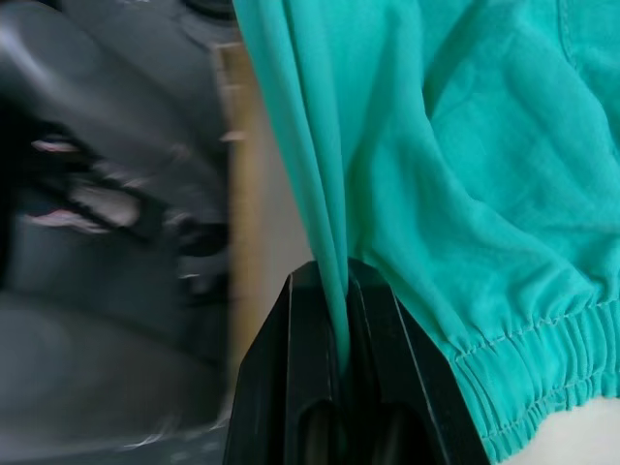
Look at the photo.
Which is nearer in depth, the point at (544, 331) or the point at (312, 297)? Reply in plain English. The point at (312, 297), it seems.
distance camera the point at (272, 321)
Reply in plain English. Roughly 0.070 m from the viewpoint.
What's the z-distance of the point at (101, 361) from the camera? Reply in plain English. The camera is 0.270 m from the point at (101, 361).
Could you work out the distance between the point at (594, 255) and the point at (312, 297)? Reply in plain English. Estimated: 0.103 m.
Would the point at (594, 255) be more than 0.07 m from the camera in this shot? Yes or no? Yes.
Give me the depth of the point at (473, 392). Reply in plain English. About 0.106 m.
